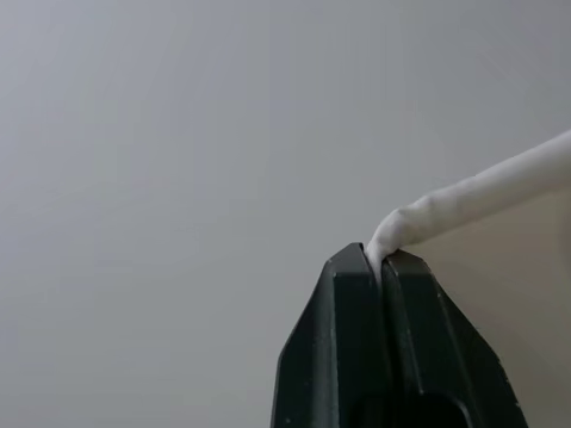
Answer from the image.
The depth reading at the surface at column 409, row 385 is 60 mm.
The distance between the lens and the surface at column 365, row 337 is 67 mm.
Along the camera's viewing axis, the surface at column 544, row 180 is 78 mm out.
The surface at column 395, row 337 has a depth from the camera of 66 mm.
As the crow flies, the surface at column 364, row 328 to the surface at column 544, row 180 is 41 mm.
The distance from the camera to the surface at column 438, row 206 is 80 mm.
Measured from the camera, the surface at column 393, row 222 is 88 mm away.
